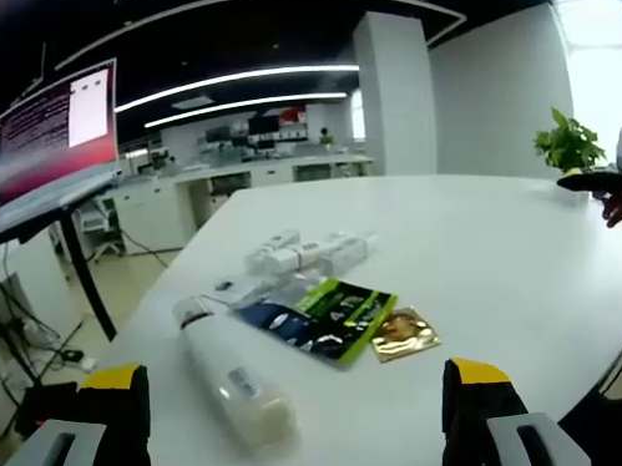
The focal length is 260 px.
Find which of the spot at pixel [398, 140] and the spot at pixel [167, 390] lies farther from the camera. spot at pixel [398, 140]
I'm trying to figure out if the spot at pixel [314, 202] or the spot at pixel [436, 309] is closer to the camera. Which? spot at pixel [436, 309]
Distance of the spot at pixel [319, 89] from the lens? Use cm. 489.6
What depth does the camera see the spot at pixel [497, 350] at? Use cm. 18.2
